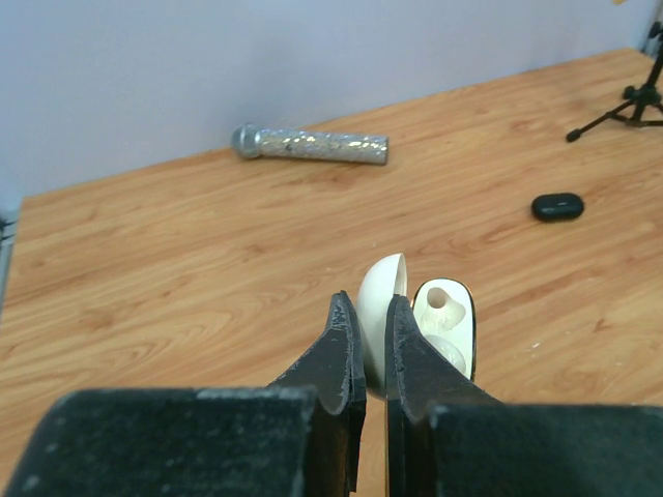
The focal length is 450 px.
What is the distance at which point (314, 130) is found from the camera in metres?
0.73

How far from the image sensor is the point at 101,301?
0.54 m

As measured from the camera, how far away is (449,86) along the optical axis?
0.78 m

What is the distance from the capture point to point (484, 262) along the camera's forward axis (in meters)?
0.51

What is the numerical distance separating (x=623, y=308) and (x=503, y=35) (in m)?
0.52

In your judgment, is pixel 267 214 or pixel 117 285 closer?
pixel 117 285

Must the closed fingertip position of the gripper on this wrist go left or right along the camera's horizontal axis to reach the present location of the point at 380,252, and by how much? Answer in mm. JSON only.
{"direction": "right", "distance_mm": 45}

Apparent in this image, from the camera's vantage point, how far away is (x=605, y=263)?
48.7cm

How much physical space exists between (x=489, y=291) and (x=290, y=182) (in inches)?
12.55

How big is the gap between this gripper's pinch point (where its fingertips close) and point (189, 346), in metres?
0.38

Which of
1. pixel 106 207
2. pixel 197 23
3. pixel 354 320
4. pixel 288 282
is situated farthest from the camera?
pixel 106 207

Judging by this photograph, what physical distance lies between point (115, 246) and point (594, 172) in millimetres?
651

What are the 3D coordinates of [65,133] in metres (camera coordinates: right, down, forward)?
(-0.356, -0.156, 0.645)

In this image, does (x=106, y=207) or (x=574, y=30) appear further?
(x=574, y=30)

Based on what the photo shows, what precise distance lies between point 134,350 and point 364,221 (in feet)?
0.98

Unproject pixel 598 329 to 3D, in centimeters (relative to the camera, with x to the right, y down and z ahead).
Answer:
(27.5, 8.4, 43.2)

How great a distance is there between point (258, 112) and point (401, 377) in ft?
2.23

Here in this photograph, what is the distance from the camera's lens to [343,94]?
72.9cm

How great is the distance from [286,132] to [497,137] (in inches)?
12.69

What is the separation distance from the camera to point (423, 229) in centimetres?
55.7

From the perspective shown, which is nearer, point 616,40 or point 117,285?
point 117,285

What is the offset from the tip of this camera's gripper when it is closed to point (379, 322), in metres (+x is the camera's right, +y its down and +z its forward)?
(-0.003, 0.000, -0.035)

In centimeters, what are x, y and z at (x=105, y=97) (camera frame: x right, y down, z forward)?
(-29.8, -20.0, 62.8)

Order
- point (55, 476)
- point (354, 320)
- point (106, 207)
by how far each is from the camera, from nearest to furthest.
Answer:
point (55, 476) → point (354, 320) → point (106, 207)

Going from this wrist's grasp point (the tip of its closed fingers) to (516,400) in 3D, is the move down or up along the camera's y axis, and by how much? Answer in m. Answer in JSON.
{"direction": "down", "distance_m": 0.122}

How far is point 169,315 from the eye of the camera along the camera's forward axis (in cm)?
51.3

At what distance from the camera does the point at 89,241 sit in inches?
23.94
